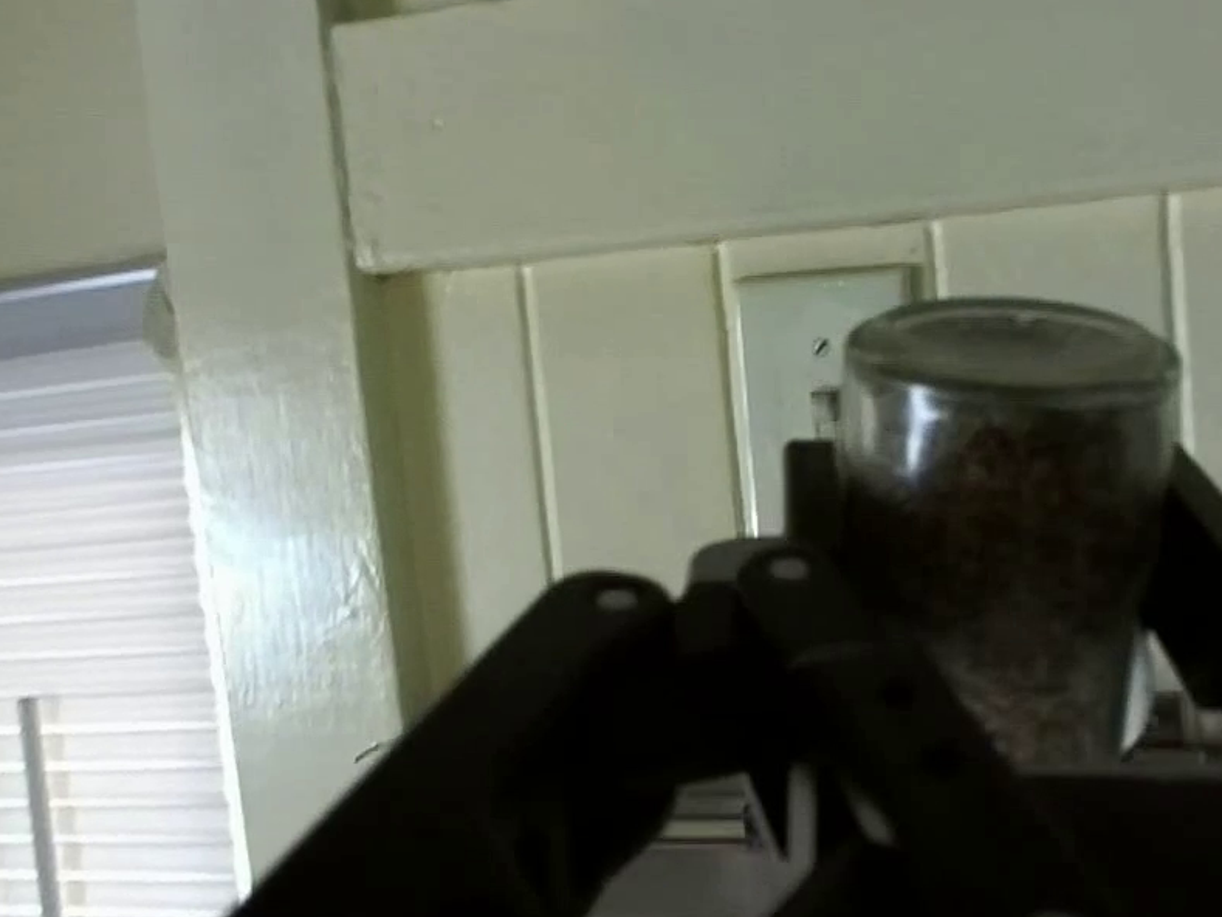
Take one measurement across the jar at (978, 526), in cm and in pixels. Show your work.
Actual size: about 3.7 cm
Edge pixels: (847, 513), (1154, 544)
Apparent size = sqrt((1154 - 847)^2 + (544 - 513)^2) = 309 px
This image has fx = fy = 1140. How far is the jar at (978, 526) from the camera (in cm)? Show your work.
Depth = focal length * actual size / apparent size = 1140 * 3.7 / 309 = 13.7 cm
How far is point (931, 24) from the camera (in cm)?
40.4
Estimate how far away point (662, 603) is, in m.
0.119
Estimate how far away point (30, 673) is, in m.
0.611
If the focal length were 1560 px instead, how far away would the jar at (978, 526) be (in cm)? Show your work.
Depth = focal length * actual size / apparent size = 1560 * 3.7 / 309 = 18.7 cm
